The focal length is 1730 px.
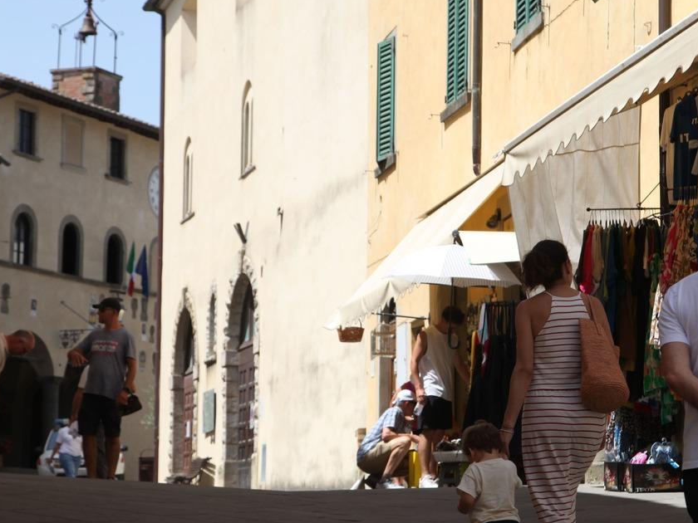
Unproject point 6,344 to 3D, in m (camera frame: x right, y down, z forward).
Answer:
(-3.25, 0.79, 16.52)

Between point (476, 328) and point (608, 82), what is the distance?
5720mm

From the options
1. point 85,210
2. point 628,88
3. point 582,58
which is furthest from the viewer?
point 85,210

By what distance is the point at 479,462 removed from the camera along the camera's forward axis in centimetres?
698

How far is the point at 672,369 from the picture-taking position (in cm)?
486

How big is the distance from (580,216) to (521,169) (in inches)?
80.9

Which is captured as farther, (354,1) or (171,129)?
(171,129)

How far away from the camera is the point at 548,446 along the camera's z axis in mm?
7065

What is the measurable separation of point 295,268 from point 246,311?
13.7 ft

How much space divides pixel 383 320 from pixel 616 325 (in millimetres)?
8792

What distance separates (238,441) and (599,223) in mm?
16990

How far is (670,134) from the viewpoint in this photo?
1309cm

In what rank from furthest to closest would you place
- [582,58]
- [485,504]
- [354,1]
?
[354,1] > [582,58] > [485,504]

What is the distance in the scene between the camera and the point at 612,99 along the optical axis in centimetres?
1037

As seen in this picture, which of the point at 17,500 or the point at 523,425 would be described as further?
the point at 17,500

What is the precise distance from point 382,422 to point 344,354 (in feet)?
18.1

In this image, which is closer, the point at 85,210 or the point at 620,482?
the point at 620,482

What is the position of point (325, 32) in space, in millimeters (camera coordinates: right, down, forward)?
(-341, -3315, 25097)

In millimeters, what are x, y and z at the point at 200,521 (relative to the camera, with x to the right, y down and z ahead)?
(-885, 1554, 10326)

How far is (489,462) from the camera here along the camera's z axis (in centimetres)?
694

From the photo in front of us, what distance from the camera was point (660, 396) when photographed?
11.6 metres

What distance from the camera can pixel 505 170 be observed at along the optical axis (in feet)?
39.6

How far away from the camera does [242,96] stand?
29.9 m
